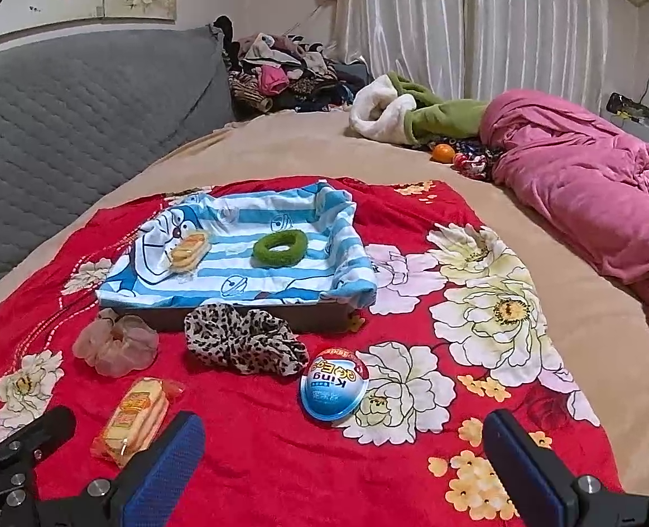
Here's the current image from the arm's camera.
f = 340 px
Q: Next, the distance between the sheer pink scrunchie seen at (118, 345) and the leopard scrunchie seen at (243, 341).
A: 0.145m
Q: Give me the direct distance from the small snack pack seen at (190, 250) to the spot at (190, 60).
A: 1.390m
Q: Pick the nearer of the small snack pack seen at (190, 250) and the leopard scrunchie seen at (243, 341).
A: the leopard scrunchie
Q: Quick sanity check: the yellow snack pack seen at (133, 420) more than 0.5m out from the camera?
A: no
Q: Is the sheer pink scrunchie seen at (118, 345) nearer the camera than the spot at (427, 281) is?
A: yes
Q: Which one is deeper in the image, the blue egg-shaped toy pack seen at (333, 383) or the cloth-lined tray seen at (317, 315)?
A: the cloth-lined tray
Q: Give the depth of the spot at (375, 160) relative to the camera.
A: 0.871m
